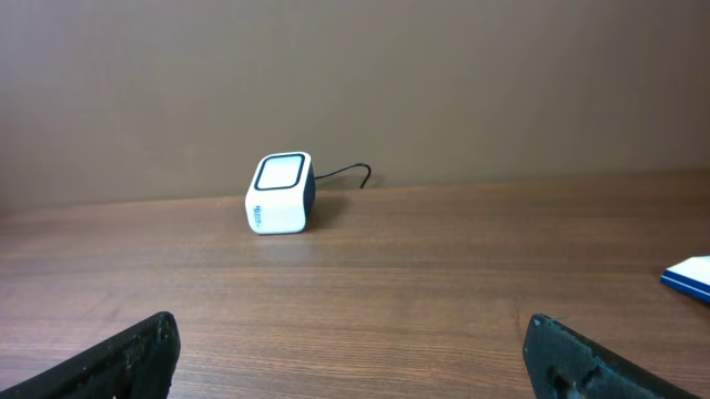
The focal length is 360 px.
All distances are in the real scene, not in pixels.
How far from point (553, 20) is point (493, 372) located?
0.479m

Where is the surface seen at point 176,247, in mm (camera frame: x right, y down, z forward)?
(-266, 75, 547)

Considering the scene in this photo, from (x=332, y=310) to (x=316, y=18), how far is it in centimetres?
43.4

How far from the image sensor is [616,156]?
1.871ft

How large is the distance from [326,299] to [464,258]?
6.66 inches

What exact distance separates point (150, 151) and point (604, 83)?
0.797 metres

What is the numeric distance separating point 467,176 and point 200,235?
0.457 m

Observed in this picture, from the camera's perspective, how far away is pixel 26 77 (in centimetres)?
67.7

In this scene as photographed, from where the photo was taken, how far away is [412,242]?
47.5 cm

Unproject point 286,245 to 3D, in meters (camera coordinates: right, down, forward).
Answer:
(-0.092, 0.066, 0.509)

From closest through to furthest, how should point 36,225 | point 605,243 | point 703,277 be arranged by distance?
point 703,277 → point 605,243 → point 36,225

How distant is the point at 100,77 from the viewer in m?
0.654

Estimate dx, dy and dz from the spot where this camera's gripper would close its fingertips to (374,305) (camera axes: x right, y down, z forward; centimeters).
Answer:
(2.4, 7.7, 28.0)

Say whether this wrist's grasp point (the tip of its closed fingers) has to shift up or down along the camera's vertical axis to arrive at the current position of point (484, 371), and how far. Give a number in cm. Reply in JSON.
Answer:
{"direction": "down", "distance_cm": 10.5}

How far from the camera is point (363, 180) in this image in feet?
2.168

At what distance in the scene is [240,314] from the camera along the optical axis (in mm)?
391

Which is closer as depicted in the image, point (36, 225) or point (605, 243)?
point (605, 243)

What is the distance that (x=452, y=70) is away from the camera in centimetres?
55.4

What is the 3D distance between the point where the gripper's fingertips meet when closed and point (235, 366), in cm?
28.2

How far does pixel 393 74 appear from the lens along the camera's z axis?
0.571 m

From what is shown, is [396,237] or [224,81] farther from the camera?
[224,81]

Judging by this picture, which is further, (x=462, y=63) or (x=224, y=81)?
(x=224, y=81)

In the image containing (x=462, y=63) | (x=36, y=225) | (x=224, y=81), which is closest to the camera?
(x=462, y=63)

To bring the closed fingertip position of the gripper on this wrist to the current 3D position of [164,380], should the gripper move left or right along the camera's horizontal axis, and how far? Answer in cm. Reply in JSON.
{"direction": "left", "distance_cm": 4.6}

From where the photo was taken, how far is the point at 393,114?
23.58 inches

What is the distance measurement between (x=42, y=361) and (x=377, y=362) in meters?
0.344

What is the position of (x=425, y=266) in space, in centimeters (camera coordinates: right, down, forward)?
(8.7, 8.0, 42.4)
